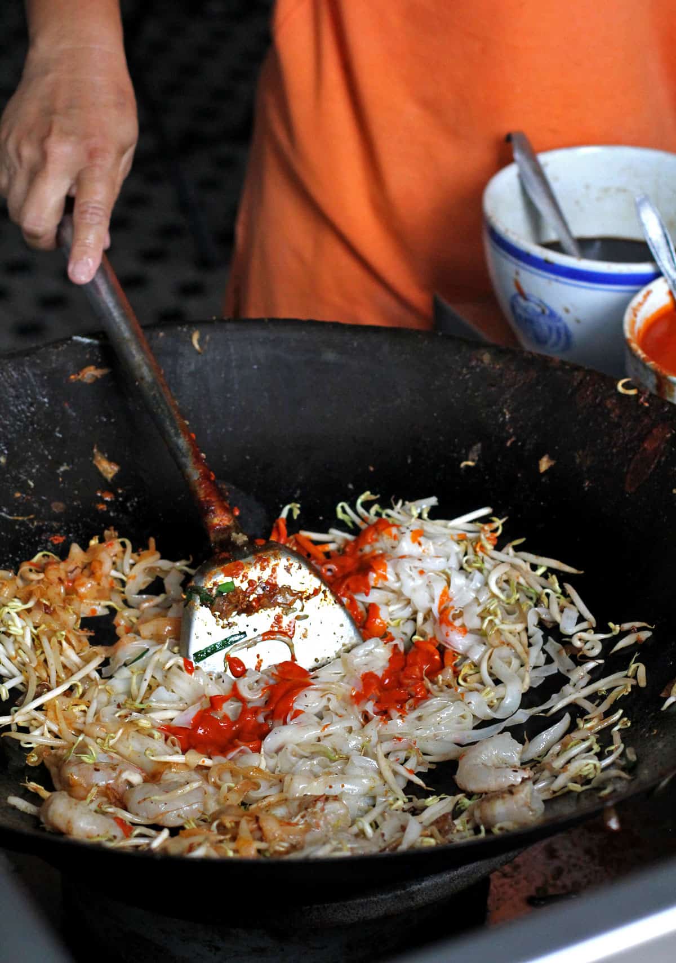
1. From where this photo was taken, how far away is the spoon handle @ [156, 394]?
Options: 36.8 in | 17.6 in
36.8 in
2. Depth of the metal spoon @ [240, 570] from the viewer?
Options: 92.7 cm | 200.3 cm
92.7 cm
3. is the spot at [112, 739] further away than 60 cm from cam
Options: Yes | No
Yes
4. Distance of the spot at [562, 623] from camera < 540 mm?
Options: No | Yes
No
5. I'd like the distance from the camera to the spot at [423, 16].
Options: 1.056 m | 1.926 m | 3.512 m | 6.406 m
1.056 m
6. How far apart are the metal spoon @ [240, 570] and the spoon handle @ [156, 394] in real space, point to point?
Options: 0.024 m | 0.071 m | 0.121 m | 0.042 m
0.121 m
